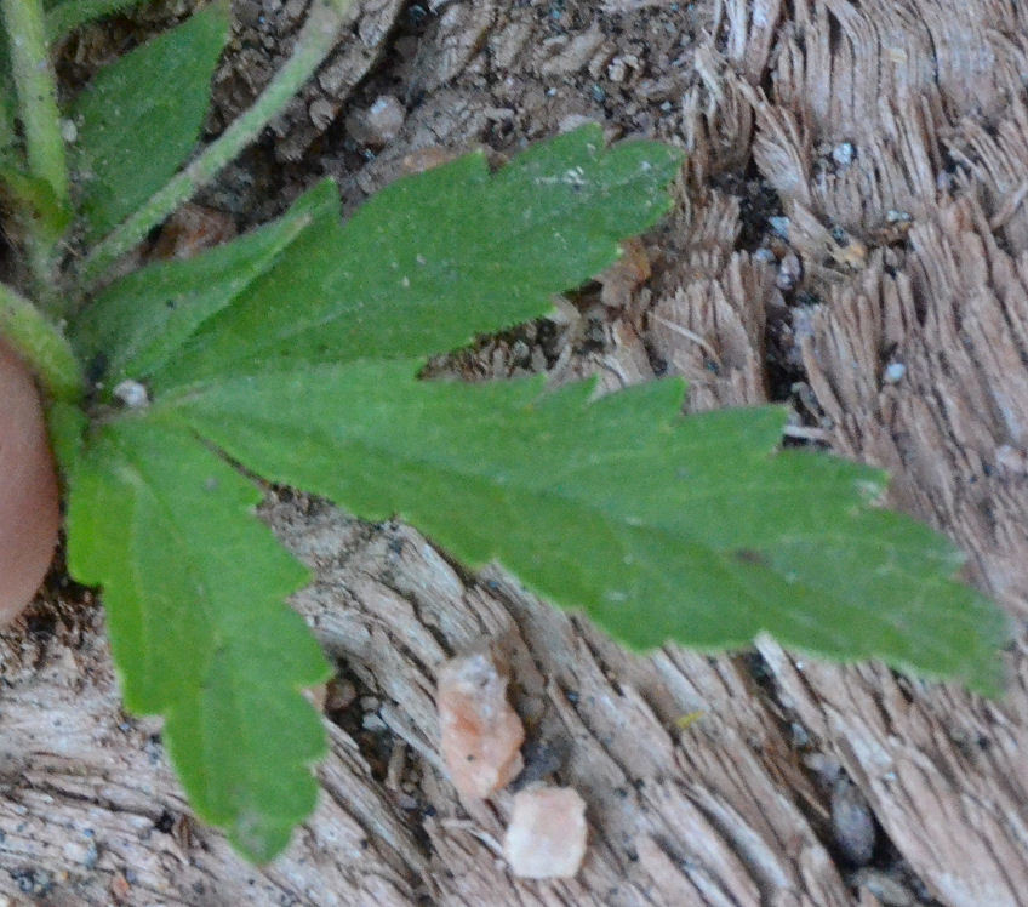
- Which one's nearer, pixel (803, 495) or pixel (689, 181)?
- Pixel (803, 495)
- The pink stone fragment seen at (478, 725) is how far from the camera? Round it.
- 9 centimetres
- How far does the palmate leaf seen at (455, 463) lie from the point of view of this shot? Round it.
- 8 centimetres
